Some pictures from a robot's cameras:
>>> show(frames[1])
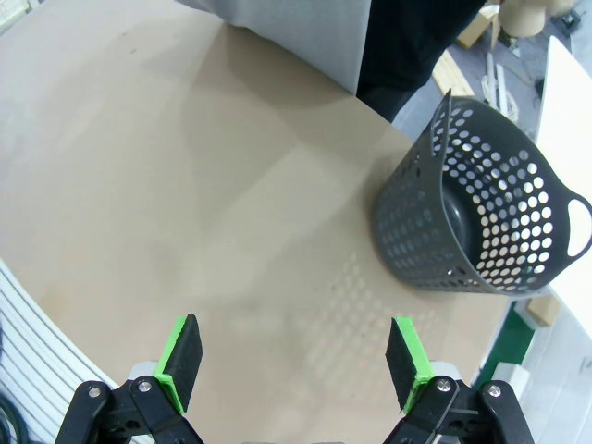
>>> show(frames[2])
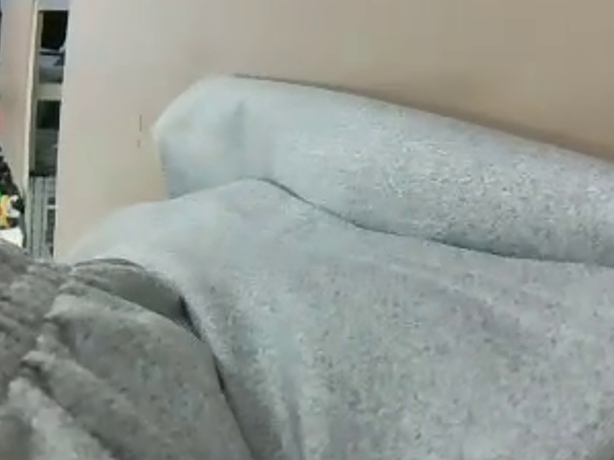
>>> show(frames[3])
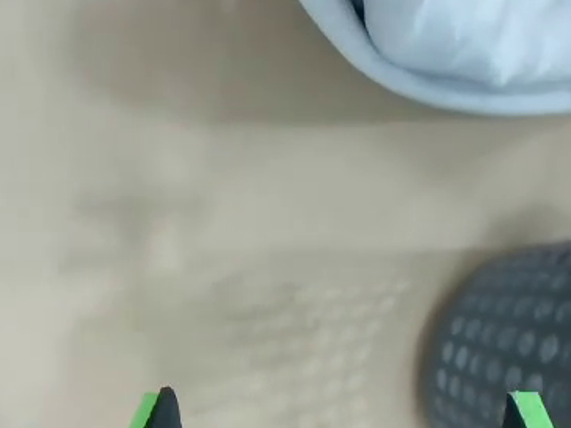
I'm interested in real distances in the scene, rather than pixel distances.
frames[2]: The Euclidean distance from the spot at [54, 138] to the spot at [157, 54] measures one hundred ninety-two centimetres.
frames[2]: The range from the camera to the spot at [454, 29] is eighteen centimetres.
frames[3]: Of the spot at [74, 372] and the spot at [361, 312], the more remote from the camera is the spot at [361, 312].
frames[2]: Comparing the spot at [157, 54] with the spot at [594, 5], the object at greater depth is the spot at [157, 54].
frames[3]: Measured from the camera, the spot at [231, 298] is thirty-eight centimetres away.
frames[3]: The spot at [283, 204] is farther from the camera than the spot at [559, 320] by eleven centimetres.
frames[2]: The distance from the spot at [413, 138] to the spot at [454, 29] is three centimetres.
